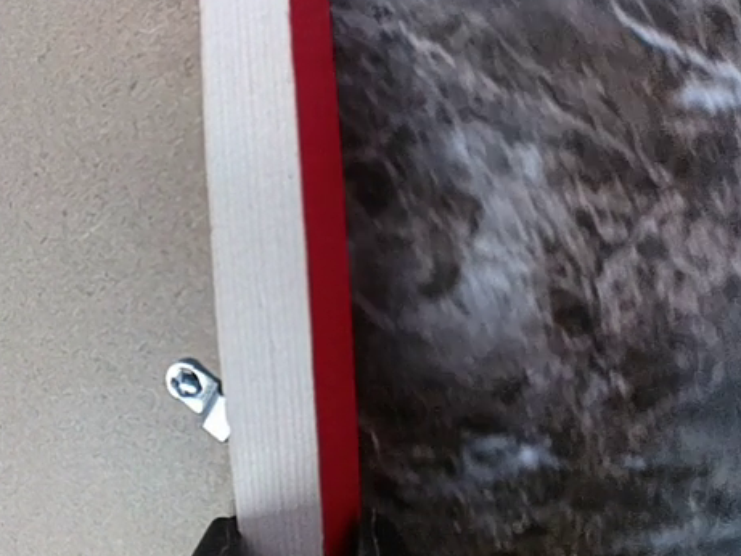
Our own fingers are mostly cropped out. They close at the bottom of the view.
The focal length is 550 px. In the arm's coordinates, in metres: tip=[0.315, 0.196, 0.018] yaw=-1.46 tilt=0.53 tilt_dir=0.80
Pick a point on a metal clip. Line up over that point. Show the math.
Metal clip: pixel (193, 386)
Going straight down, the gripper lands at: (301, 539)
Gap right in the picture ≈ -0.024 m
Gap up in the picture ≈ 0.027 m
Picture right, in the arm's axes = (cos(yaw), sin(yaw)) = (cos(-1.46), sin(-1.46)) = (0.111, -0.994)
Picture up, in the arm's axes = (-sin(yaw), cos(yaw)) = (0.994, 0.111)
Move = gap right × picture right + gap up × picture up = -0.024 × (0.111, -0.994) + 0.027 × (0.994, 0.111) = (0.024, 0.027) m
New position = tip + move = (0.315, 0.196) + (0.024, 0.027) = (0.339, 0.223) m
Length of the move = √(0.024² + 0.027²) = 0.036 m
Lined up before the move (within 0.02 m)? 0.036 ≥ 0.02, so no
